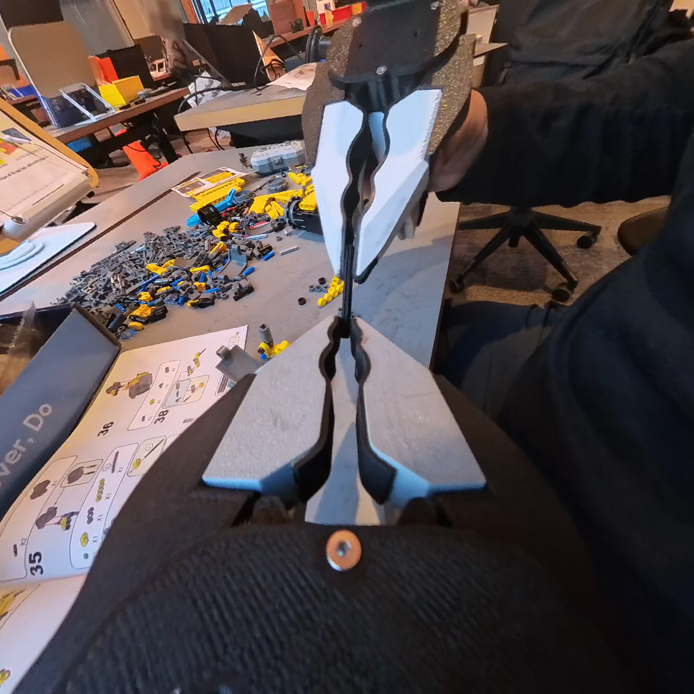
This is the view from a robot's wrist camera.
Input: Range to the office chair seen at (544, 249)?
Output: 111.5 cm.
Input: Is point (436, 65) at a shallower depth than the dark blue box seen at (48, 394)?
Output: Yes.
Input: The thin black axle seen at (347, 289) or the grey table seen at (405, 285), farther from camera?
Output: The grey table.
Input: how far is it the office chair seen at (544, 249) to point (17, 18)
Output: 236.3 cm.
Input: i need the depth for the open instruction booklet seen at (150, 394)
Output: 23.9 cm.
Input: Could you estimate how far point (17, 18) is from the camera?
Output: 122.2 cm.
